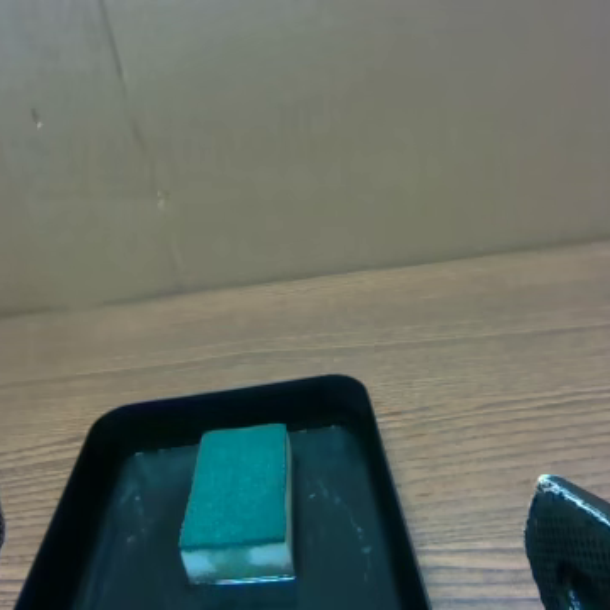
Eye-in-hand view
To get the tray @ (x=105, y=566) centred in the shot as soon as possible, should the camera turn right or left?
Left
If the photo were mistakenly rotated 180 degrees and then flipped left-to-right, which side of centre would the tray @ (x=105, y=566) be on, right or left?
Left
